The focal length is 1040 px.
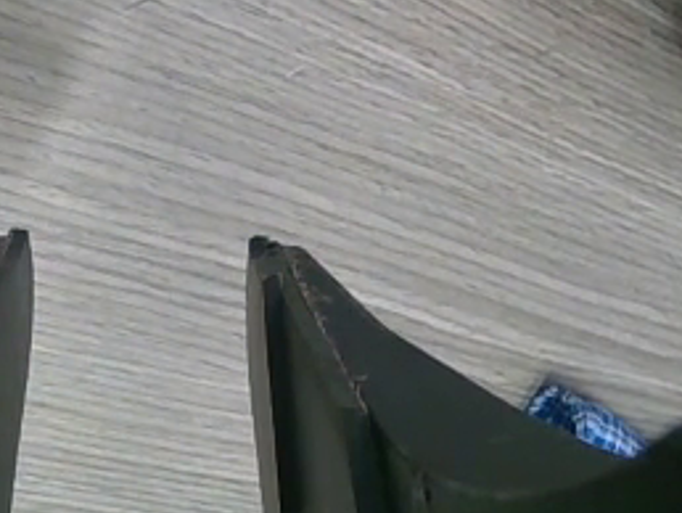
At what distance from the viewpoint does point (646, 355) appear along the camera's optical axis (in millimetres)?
316

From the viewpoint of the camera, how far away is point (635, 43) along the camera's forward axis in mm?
268

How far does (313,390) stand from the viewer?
0.333 feet

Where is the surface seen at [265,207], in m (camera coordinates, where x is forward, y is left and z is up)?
(0.231, 0.017, 0.011)

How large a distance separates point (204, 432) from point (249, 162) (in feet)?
0.218

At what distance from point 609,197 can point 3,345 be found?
0.653 feet

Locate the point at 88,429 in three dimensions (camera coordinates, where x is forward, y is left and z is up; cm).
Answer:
(22.9, 5.6, -3.9)

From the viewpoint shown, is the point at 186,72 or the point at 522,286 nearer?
the point at 186,72

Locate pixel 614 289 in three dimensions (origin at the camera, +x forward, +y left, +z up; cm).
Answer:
(29.9, -7.3, -0.8)

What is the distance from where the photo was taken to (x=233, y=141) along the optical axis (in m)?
0.220

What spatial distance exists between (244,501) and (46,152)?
10.7cm

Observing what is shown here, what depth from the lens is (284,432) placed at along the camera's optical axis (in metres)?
0.125

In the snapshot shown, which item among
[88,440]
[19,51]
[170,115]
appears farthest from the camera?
[88,440]

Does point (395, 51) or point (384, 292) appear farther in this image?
point (384, 292)

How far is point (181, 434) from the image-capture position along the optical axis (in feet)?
0.797

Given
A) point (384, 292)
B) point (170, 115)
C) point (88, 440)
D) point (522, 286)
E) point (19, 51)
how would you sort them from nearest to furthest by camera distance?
point (19, 51) < point (170, 115) < point (88, 440) < point (384, 292) < point (522, 286)

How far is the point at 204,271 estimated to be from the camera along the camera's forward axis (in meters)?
0.229

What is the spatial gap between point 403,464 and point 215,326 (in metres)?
0.165

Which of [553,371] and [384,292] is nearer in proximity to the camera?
[384,292]

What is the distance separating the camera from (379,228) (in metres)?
0.249

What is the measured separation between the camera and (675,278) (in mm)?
310

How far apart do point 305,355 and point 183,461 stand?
0.148m

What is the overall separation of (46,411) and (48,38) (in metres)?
0.082
